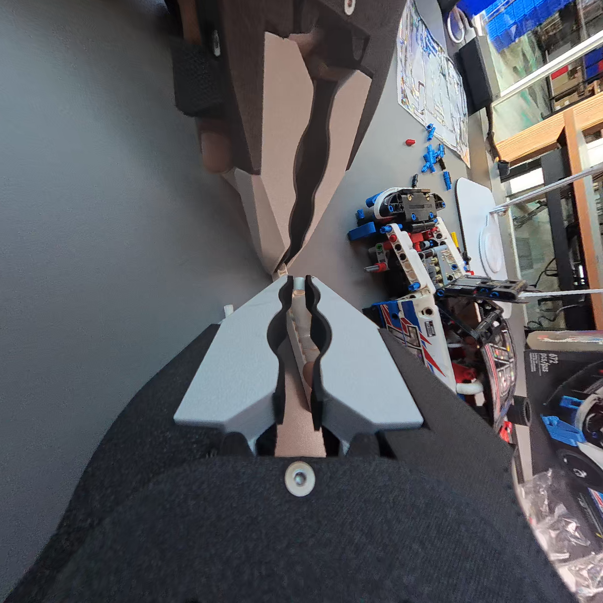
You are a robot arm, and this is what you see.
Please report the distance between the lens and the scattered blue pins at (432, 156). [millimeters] That's 312 mm.
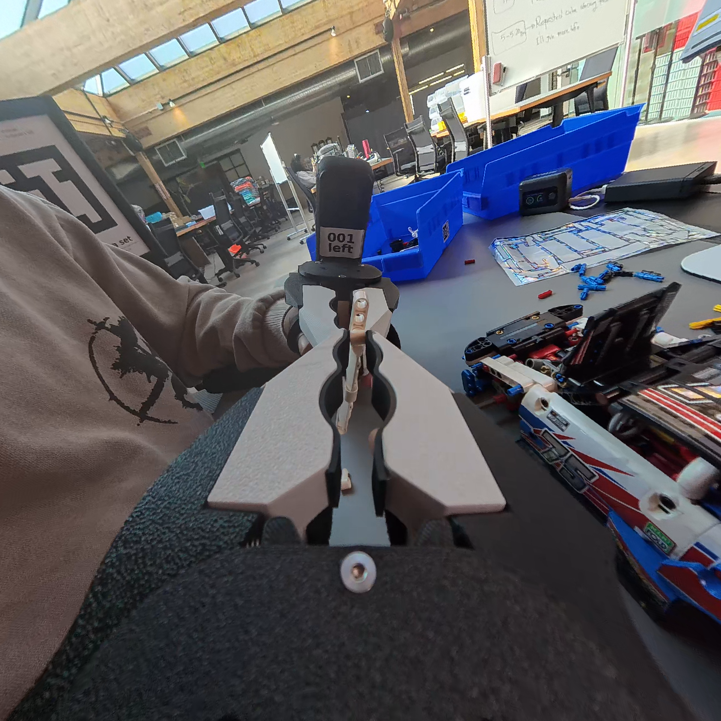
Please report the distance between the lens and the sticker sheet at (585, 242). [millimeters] That's 408 mm.
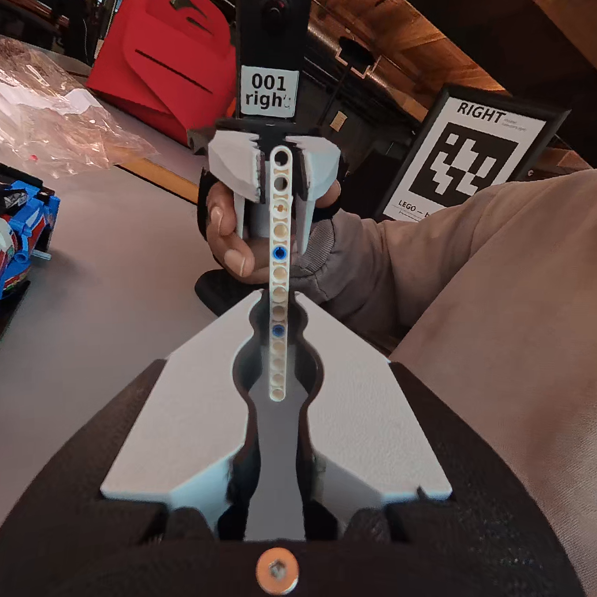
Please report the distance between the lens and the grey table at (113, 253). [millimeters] That's 358 mm.
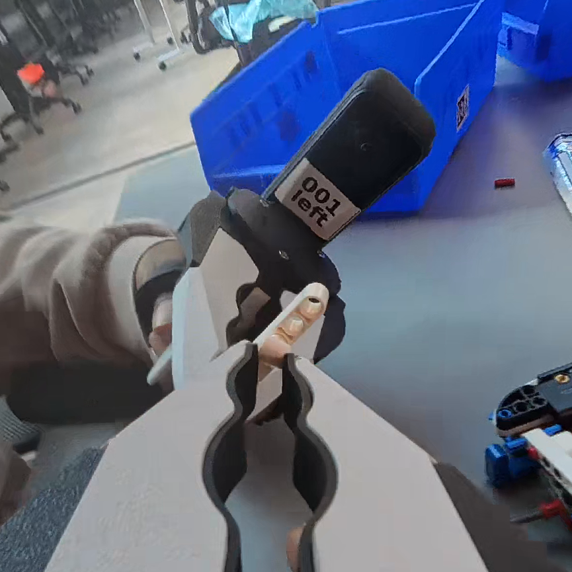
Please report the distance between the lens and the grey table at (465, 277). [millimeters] That's 386 mm.
